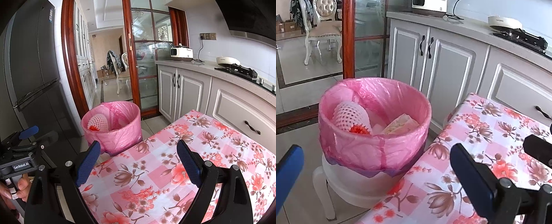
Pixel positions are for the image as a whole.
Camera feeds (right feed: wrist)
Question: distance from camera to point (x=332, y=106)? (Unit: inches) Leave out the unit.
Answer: 14.7

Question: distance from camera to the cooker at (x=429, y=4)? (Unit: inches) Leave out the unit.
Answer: 43.5

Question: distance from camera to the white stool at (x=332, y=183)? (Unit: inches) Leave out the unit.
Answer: 16.4

